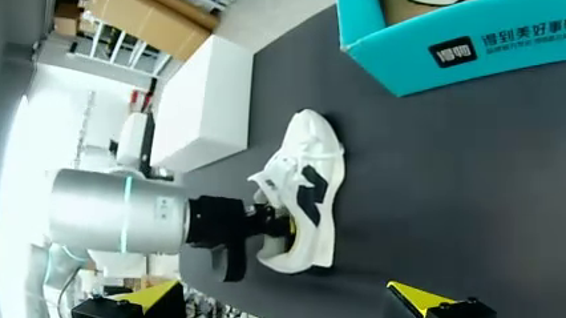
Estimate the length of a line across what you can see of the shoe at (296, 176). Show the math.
Actual span ≈ 27.8 cm
Edges: (283, 271), (306, 109)
Apparent span = √((306 − 283)² + (271 − 109)²) = 164 px
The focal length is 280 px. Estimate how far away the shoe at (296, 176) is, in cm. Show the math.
Depth = focal length × actual span / apparent span = 280 × 27.8 / 164 = 47.5 cm
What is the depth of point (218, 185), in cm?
78.6
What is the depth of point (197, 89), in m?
0.664
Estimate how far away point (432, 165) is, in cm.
36.6
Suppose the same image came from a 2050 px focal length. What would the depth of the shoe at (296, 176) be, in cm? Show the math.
Depth = focal length × actual span / apparent span = 2050 × 27.8 / 164 = 347.5 cm
